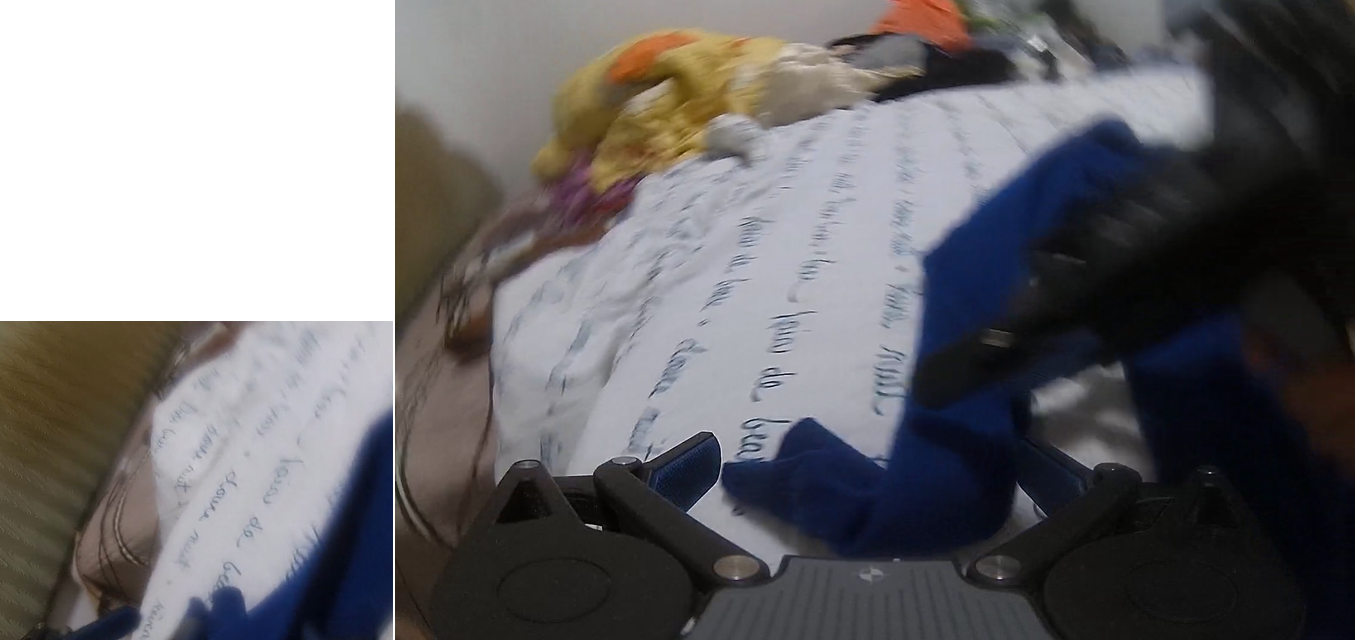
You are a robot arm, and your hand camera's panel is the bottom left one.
What's the camera's distance to the white lettered bedspread at (357,351)? Answer: 262 mm
How far into the scene is the point at (65,431), counting from the camera? Answer: 1098 mm
From where the camera stands, is the padded headboard at (17,442) or the point at (348,327) closer? Answer: The point at (348,327)
Range to the point at (168,580)? Answer: 322 mm
Q: distance between the padded headboard at (17,442) and the white lettered bedspread at (357,351)? Answer: 966 mm
So how far away from us is the point at (83,501) in this picture? Answer: 1054 mm
I want to know how far the point at (83,501) is from the point at (25,550). Answer: 224 mm
Range to the point at (168,335)? Answer: 1487 mm
